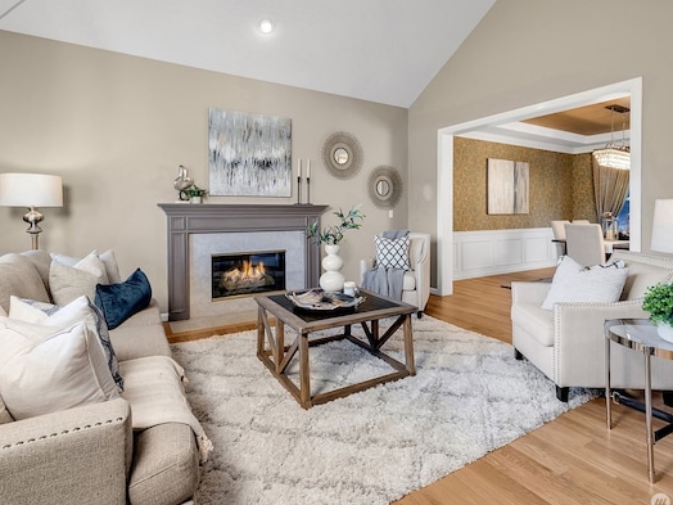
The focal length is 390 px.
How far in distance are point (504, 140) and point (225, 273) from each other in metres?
5.25

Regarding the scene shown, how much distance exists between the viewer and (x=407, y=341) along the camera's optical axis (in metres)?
2.60

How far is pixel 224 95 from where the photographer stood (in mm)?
4245

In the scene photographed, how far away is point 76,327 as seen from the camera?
3.61 feet

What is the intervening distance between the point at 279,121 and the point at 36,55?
2.28m

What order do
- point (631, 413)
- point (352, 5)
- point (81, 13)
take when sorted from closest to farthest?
point (631, 413), point (81, 13), point (352, 5)

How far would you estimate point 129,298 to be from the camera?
2.64 meters

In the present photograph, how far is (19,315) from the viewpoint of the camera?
139cm

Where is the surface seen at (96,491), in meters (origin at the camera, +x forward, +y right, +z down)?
(0.99, -0.60, 0.60)

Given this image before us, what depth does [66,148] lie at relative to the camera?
3543 mm

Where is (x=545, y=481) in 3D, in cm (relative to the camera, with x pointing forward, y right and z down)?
(165, 88, 96)

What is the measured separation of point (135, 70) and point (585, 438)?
15.0 ft

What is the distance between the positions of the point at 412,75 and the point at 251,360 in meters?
4.07

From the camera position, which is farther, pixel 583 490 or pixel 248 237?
pixel 248 237

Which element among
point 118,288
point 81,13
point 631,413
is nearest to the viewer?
point 631,413

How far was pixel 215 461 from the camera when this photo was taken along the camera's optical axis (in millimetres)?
1755

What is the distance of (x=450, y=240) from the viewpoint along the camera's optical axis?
17.4ft

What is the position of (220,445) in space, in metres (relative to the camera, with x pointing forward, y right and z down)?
(1.87, -0.56, 0.92)

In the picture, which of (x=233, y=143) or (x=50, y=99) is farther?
(x=233, y=143)

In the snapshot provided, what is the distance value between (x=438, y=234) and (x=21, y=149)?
15.0 feet

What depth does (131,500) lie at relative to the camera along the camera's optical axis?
104 centimetres

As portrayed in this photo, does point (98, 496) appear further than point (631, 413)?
No

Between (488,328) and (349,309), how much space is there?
1.89 metres
